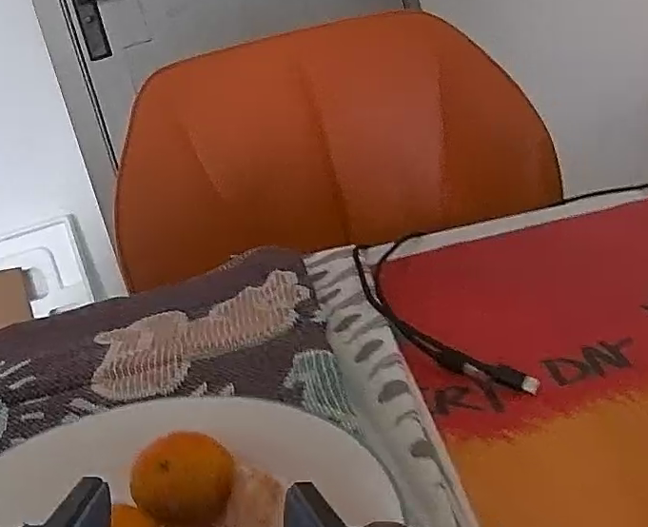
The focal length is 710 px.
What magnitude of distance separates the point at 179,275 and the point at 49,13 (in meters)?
1.11

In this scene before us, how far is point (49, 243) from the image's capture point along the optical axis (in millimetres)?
1671

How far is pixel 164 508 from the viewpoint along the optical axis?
252 millimetres

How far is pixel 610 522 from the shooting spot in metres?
0.25

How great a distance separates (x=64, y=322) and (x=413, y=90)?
0.46m

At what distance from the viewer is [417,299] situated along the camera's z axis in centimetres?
44.7

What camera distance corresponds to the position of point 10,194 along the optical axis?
1639mm

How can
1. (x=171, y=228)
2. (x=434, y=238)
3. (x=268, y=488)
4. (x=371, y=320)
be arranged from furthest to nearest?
(x=171, y=228), (x=434, y=238), (x=371, y=320), (x=268, y=488)

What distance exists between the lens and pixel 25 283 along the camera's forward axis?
1.67 m

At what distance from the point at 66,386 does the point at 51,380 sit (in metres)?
0.01

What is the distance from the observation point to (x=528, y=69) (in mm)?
1253

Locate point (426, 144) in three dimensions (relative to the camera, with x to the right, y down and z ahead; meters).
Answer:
(0.116, -0.132, 0.778)

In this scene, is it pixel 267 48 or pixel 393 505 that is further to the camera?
pixel 267 48

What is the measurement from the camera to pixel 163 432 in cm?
29.6

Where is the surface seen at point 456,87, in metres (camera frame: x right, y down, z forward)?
(0.150, -0.194, 0.761)

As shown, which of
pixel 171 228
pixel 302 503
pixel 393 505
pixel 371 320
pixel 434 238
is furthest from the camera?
pixel 171 228

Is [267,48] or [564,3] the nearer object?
[267,48]

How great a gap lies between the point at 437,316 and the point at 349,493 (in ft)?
0.66

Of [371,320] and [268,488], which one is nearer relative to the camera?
[268,488]

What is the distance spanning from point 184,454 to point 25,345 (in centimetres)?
27.8

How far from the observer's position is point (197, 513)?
253mm

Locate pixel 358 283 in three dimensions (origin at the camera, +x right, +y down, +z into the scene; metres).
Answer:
(0.022, 0.012, 0.463)
